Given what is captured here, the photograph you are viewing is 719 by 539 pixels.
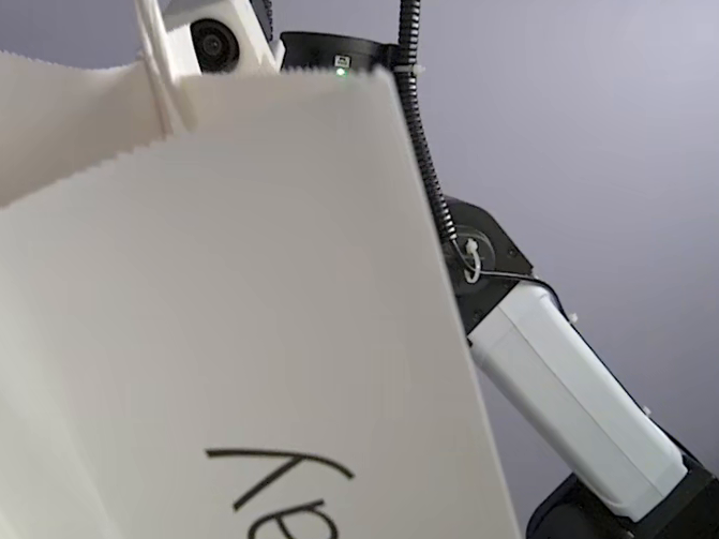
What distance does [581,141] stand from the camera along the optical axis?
76.2cm

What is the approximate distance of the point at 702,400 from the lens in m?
0.77

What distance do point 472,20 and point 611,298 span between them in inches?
11.90

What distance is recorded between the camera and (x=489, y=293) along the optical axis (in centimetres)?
38.4

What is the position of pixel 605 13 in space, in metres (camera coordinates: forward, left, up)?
(0.750, -0.239, 0.231)

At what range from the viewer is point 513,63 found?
761 mm

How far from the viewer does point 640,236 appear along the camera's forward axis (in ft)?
2.51

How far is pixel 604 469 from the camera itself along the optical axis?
437 mm

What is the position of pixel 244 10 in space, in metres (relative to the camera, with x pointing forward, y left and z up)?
(0.262, 0.042, 0.085)

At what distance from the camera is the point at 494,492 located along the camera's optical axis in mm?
107

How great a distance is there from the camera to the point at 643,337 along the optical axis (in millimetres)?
773

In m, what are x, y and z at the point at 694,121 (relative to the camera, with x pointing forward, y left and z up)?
(0.751, -0.328, 0.132)

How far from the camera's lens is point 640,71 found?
2.465 ft
